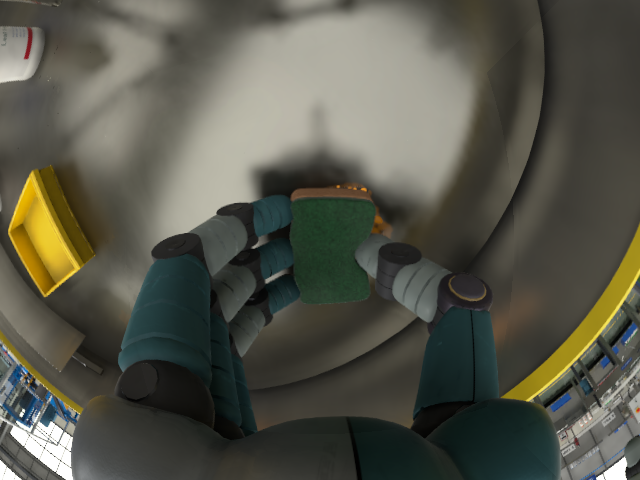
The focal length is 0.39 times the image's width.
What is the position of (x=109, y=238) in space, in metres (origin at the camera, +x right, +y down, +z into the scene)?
(-0.251, -0.002, 0.220)

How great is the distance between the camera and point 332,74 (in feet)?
0.511

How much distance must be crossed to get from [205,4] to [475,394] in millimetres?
296

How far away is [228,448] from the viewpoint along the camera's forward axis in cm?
3.4

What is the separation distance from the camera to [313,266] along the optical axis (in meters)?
0.195

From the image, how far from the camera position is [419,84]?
156 mm

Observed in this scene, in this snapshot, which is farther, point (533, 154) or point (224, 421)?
point (533, 154)

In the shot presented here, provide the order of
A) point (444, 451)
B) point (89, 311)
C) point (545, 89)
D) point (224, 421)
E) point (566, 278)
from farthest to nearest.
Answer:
point (89, 311) → point (545, 89) → point (566, 278) → point (224, 421) → point (444, 451)

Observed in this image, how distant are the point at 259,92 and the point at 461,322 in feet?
0.653

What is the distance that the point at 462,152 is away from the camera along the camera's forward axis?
0.180m

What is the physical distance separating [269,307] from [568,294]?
0.800ft

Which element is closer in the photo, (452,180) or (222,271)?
(222,271)

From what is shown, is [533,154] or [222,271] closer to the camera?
[222,271]

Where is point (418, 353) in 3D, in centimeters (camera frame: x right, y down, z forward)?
(11.1, 12.7, 24.2)

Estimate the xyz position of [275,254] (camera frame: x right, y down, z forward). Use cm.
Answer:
(-3.3, 1.1, 18.4)

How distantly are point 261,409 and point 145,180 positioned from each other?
35.6 cm

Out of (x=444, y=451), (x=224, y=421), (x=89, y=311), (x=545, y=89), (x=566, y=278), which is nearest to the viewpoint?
(x=444, y=451)

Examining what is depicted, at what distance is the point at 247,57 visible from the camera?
5.81 inches

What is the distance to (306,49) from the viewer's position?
0.479 feet

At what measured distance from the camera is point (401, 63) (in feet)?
0.489

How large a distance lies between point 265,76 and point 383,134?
0.102 m

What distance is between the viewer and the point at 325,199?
170mm

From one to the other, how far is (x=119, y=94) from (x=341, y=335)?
355mm
